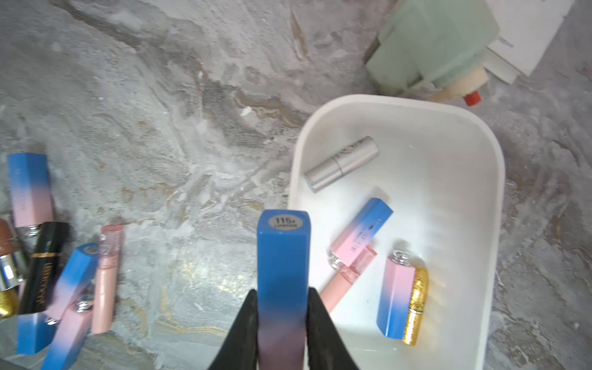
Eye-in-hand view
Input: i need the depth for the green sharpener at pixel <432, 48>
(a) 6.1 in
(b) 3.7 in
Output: a
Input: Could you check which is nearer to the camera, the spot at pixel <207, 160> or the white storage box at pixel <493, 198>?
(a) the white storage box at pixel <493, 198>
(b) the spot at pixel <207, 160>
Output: a
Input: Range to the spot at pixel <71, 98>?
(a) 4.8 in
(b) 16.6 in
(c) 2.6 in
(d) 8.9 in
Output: d
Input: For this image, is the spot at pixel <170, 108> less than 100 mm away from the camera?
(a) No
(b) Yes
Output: a
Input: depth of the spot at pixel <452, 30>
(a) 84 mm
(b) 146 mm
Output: b
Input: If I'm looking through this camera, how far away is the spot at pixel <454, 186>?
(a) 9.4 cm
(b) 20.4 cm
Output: b
